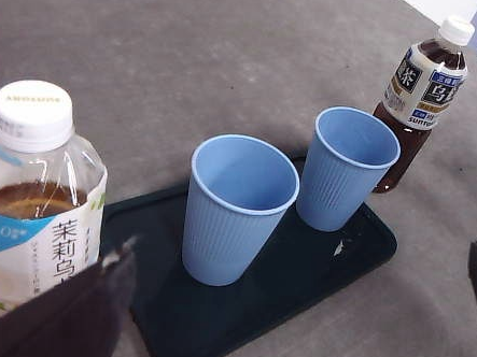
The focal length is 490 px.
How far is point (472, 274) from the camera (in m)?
0.119
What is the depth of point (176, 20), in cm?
73.3
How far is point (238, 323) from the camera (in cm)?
39.4
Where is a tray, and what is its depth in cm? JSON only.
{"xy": [191, 323], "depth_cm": 38.1}
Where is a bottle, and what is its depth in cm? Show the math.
Pixel: (428, 79)
Opposite edges: (388, 86), (438, 116)
Span in pixels = sqrt((438 - 388)^2 + (116 - 86)^2) = 58 px
Real span: about 5.9 cm
Distance from the camera = focal length * real span / span in pixels = 490 * 5.9 / 58 = 49.8 cm
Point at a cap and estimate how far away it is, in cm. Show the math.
Pixel: (32, 109)
Opposite edges: (32, 81), (32, 152)
Span in pixels = 152 - 81 = 71 px
Real span: about 3.3 cm
Distance from the camera = focal length * real span / span in pixels = 490 * 3.3 / 71 = 22.8 cm
